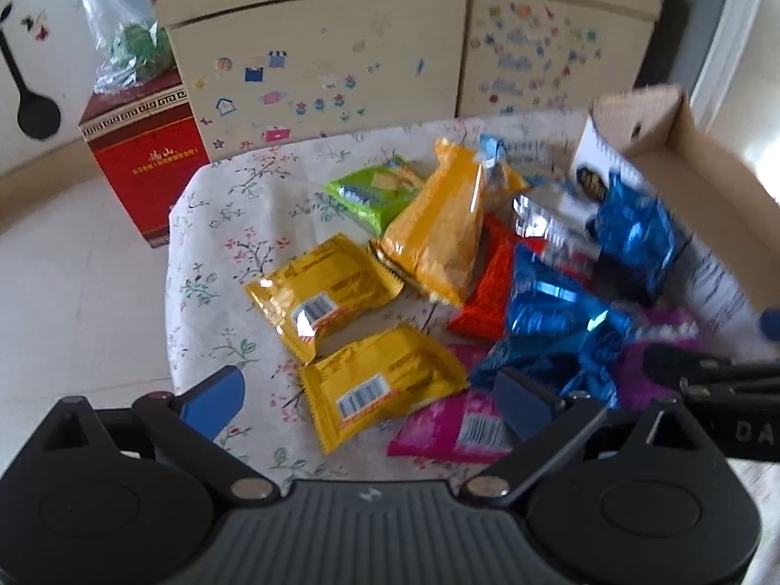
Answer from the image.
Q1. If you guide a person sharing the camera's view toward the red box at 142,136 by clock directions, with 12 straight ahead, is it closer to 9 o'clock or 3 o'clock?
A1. 9 o'clock

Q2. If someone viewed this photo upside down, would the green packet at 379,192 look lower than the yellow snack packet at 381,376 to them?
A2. yes

